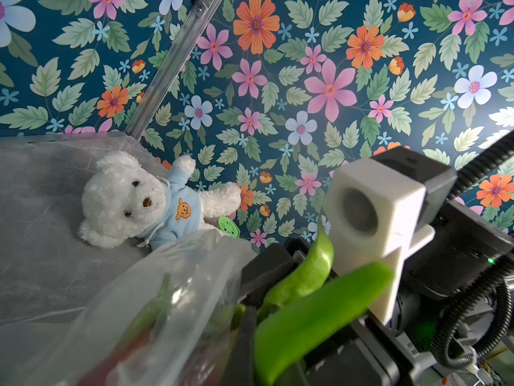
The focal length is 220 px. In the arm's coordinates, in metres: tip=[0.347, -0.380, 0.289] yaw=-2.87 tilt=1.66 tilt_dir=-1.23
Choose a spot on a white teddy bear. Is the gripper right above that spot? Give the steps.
White teddy bear: at (134, 204)
Where the gripper would land: (266, 316)
Offset right in the picture: about -0.126 m
Offset up in the picture: about 0.237 m
Picture right, in the arm's axes = (cos(yaw), sin(yaw)) = (cos(-2.87), sin(-2.87)) = (-0.963, -0.268)
Picture up, in the arm's axes = (-sin(yaw), cos(yaw)) = (0.268, -0.963)
Move = offset right * picture right + offset up * picture up = -0.126 * (-0.963, -0.268) + 0.237 * (0.268, -0.963) = (0.185, -0.194) m
Goal = tip + move = (0.347, -0.380) + (0.185, -0.194) = (0.532, -0.574) m
Distance to move = sqrt(0.185^2 + (-0.194)^2) = 0.268 m
Lined up (within 0.02 m)? 0.268 >= 0.02, so no
